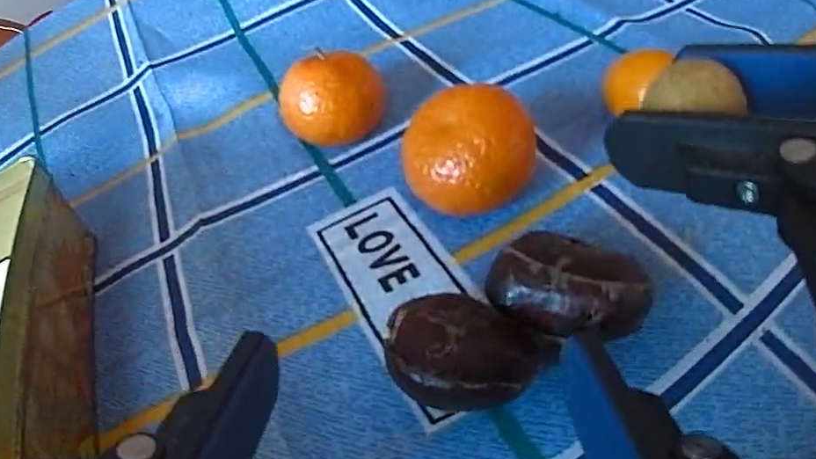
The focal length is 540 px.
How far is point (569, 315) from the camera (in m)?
0.12
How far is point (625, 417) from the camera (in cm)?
7.9
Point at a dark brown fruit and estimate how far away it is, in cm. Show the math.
Location: (557, 284)
Edges: (554, 336), (584, 242)
Size in the image = √((584 - 554)² + (336 - 242)²) = 99 px
True size ≈ 2.4 cm
Distance from the camera = focal length · true size / size in the image = 540 · 2.4 / 99 = 13.1 cm
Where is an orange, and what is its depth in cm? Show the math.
Location: (469, 145)
Edges: (402, 150), (535, 150)
Size in the image = 535 - 402 = 133 px
True size ≈ 4.5 cm
Distance from the camera = focal length · true size / size in the image = 540 · 4.5 / 133 = 18.3 cm
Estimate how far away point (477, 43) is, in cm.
28.1
